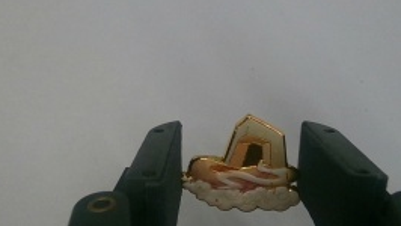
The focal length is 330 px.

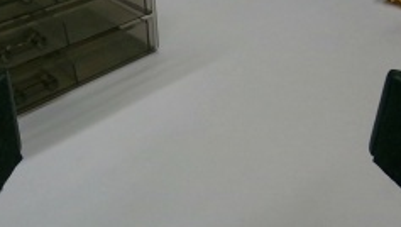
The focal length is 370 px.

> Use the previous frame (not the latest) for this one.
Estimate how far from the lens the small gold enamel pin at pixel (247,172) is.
About 3 inches.
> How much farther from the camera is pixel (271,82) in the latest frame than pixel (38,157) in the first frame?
6 inches.
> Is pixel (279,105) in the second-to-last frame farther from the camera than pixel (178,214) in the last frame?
No.
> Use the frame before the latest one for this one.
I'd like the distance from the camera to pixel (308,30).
About 7 inches.
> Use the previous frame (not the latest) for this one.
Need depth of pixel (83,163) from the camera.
About 6 inches.
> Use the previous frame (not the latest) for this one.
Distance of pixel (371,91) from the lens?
About 7 inches.
